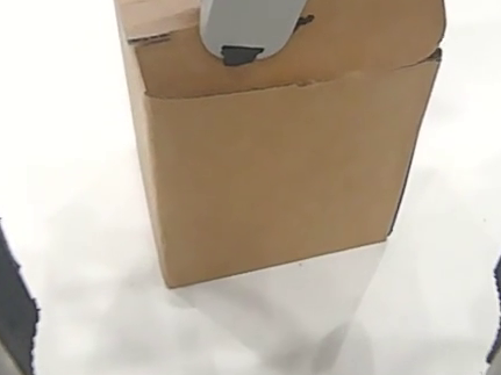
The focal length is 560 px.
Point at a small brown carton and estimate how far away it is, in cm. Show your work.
Position in the image: (280, 141)
Edges: (134, 124), (435, 79)
Size in pixels = √((435 - 134)² + (124 - 79)²) = 304 px
True size ≈ 8.7 cm
Distance from the camera = focal length × true size / size in pixels = 560 × 8.7 / 304 = 16.0 cm
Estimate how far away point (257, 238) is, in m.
0.184
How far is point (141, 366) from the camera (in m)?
0.168
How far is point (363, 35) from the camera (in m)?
0.146
